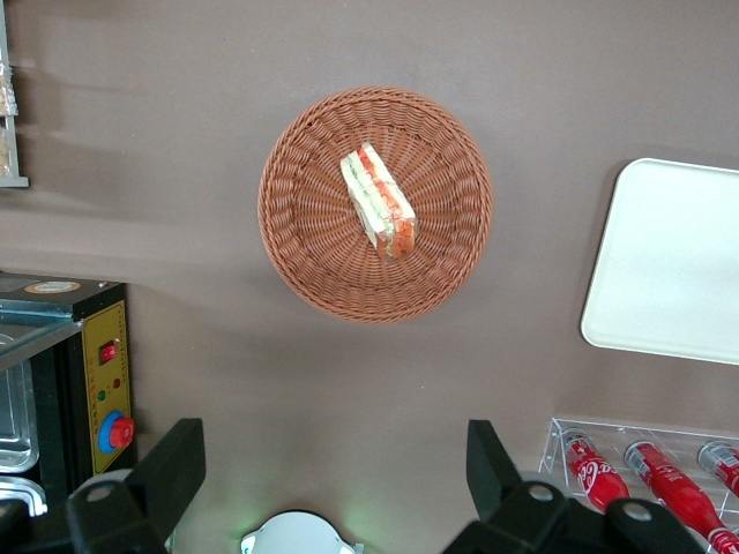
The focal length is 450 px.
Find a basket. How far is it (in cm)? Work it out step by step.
Location: (321, 253)
Opposite edges: (375, 87), (375, 322)
Apparent size = 322 - 87 = 235 px
Physical size ≈ 29.1 cm
Distance from the camera = focal length · physical size / apparent size = 450 · 29.1 / 235 = 55.7 cm
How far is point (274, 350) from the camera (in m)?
0.67
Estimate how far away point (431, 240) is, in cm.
61.3
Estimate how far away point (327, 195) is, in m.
0.60
